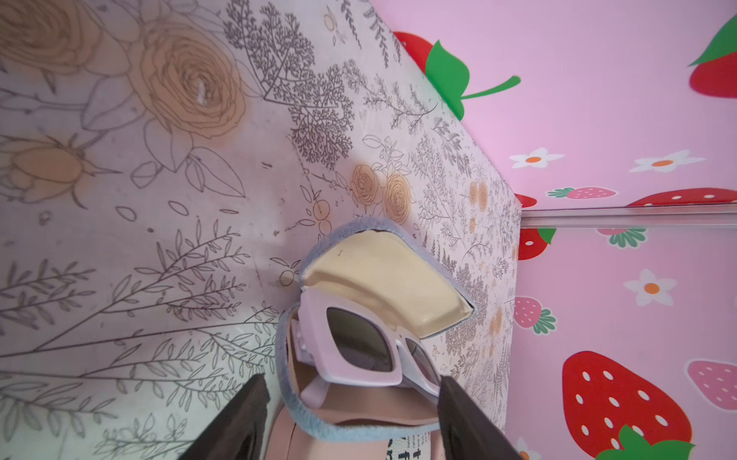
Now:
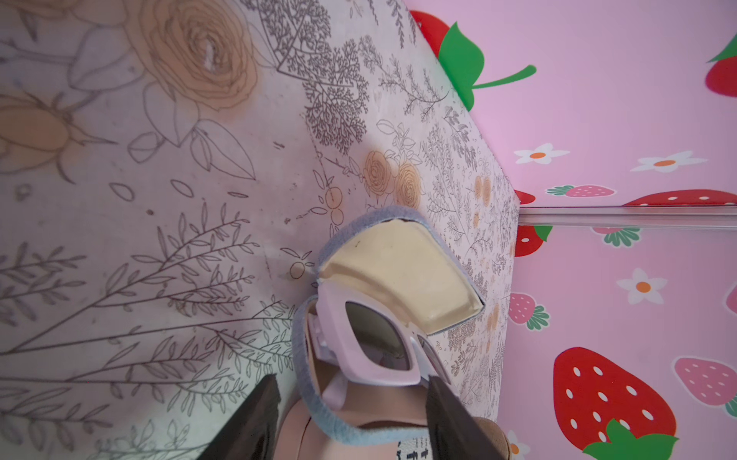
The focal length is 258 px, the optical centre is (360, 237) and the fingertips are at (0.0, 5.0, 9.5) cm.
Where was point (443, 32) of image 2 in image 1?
[427, 49]
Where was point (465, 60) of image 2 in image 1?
[450, 74]
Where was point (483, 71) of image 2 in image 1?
[470, 83]
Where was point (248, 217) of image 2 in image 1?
[239, 230]
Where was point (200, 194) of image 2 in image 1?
[194, 212]
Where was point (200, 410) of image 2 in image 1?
[196, 406]
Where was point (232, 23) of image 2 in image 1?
[222, 62]
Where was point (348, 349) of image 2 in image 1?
[325, 352]
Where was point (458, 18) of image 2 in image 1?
[440, 36]
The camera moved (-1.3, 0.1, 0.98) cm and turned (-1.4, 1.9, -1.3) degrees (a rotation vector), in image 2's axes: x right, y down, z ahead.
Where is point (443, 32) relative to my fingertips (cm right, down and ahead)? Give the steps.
In image 1: (427, 49)
Lens distortion: small
Corrected for the turn = (427, 49) rotated by (1.4, -1.9, 1.3) degrees = (423, 42)
Disparity in x = 423 − 443 = -20 px
Pixels from centre = 423 − 360 = 63 px
Depth = (focal length × move right − pixels from centre × move ahead) / disparity = (258 × (-1.3) − 63 × 0.98) / (-20) = (-335.4 − 61.74) / (-20) = -397.14 / (-20) = 19.9 cm
Right of the camera ≈ 6.4 cm
Down from the camera ≈ -14.9 cm
Offset = (right, down, depth) − fingertips = (6.4, -14.9, 19.9) − (0.0, 5.0, 9.5) = (6.4, -19.9, 10.4) cm
Would the fingertips close on that exact spot? no
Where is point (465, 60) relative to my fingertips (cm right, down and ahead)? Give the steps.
In image 1: (450, 74)
Lens distortion: small
Corrected for the turn = (450, 74) rotated by (1.4, -1.9, 1.3) degrees = (446, 69)
Disparity in x = 446 − 465 = -19 px
Pixels from centre = 446 − 360 = 86 px
Depth = (focal length × move right − pixels from centre × move ahead) / disparity = (258 × (-1.3) − 86 × 0.98) / (-19) = (-335.4 − 84.28) / (-19) = -419.68 / (-19) = 22.1 cm
Right of the camera ≈ 9.0 cm
Down from the camera ≈ -14.2 cm
Offset = (right, down, depth) − fingertips = (9.0, -14.2, 22.1) − (0.0, 5.0, 9.5) = (9.0, -19.2, 12.6) cm
Would the fingertips close on that exact spot? no
